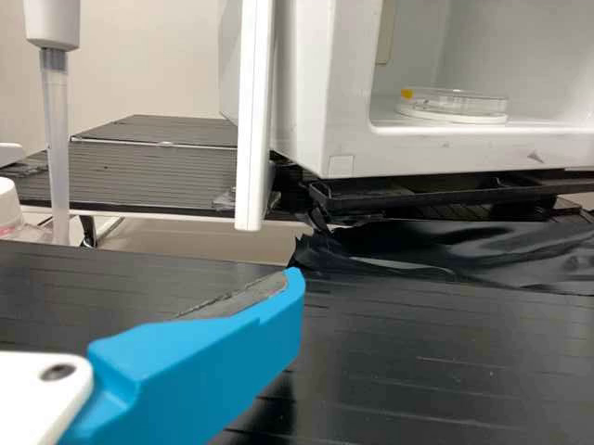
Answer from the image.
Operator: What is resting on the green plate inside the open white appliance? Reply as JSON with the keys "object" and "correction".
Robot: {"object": "a clear, round, shallow dish", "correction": "the plate under it is white, not green"}
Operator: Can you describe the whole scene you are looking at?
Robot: You are facing a lab-like setup with black ribbed surfaces and an open white appliance on the right that holds a clear round dish. A pipette-like tool with a translucent tip hangs at the upper left, near a partly visible container with a white lid. Part of your gripper reaches in from the lower left, and a crinkled black sheet lies below the appliance.
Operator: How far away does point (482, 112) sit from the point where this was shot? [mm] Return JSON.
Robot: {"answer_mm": 358}
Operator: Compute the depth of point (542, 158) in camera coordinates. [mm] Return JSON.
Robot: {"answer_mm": 339}
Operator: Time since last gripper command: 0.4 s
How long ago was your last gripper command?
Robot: 0.4 s ago
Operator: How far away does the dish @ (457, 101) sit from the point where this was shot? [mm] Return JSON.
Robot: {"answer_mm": 360}
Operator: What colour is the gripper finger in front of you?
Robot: The gripper finger is bright blue.
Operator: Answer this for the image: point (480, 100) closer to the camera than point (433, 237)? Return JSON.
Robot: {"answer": false}
